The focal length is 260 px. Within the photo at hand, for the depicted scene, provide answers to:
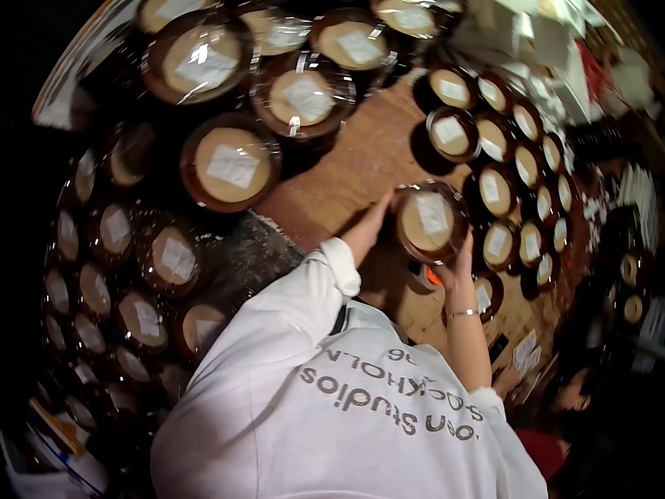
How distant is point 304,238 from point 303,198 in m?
0.093

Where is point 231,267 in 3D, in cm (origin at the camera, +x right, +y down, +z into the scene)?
(-22.9, 4.1, 55.0)

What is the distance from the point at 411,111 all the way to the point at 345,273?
1.555ft

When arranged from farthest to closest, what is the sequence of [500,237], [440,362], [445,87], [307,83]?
1. [500,237]
2. [445,87]
3. [307,83]
4. [440,362]

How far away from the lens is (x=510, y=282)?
66.7 cm

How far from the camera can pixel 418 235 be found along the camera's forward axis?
1.446ft

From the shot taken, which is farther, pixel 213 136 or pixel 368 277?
pixel 368 277

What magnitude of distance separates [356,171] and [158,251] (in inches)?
18.03

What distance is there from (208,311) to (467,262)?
0.455 m

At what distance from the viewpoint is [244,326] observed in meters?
0.245

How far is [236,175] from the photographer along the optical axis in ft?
1.206

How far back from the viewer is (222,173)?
0.359m

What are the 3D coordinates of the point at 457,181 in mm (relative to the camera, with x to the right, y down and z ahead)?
(337, -183, 610)

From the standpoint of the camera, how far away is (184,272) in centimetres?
38.6

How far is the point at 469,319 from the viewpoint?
1.232 feet

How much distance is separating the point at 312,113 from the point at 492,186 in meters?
0.510

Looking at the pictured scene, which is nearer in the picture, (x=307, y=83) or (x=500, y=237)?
(x=307, y=83)

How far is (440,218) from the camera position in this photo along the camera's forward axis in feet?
1.471

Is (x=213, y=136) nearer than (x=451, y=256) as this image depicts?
Yes

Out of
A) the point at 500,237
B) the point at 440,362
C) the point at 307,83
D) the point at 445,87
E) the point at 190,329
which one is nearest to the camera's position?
the point at 440,362

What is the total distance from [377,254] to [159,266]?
0.466 metres

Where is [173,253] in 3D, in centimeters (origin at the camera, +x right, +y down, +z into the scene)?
(-27.4, 0.7, 38.1)

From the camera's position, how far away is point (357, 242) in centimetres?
43.1
